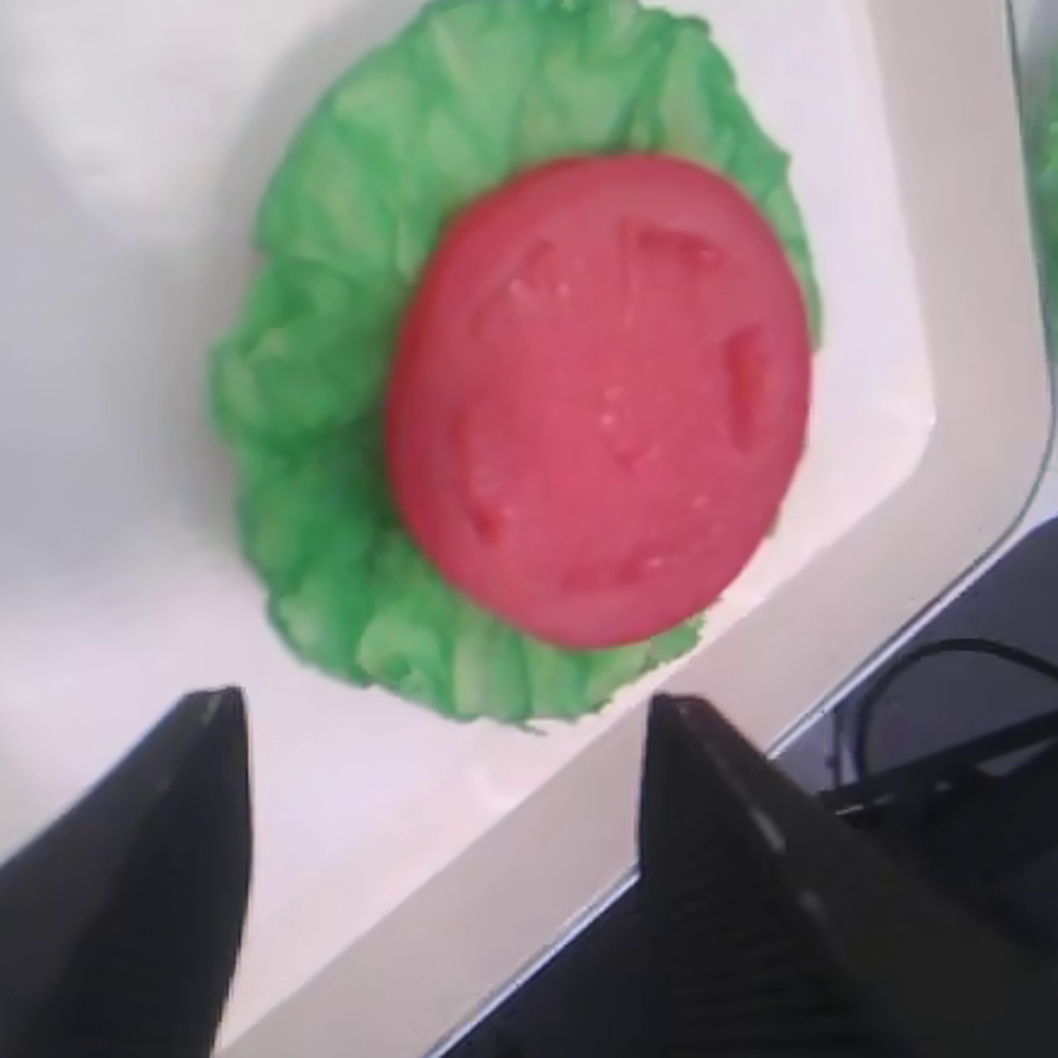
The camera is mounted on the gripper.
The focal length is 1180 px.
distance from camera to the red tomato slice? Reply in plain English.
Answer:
The depth is 0.180m.
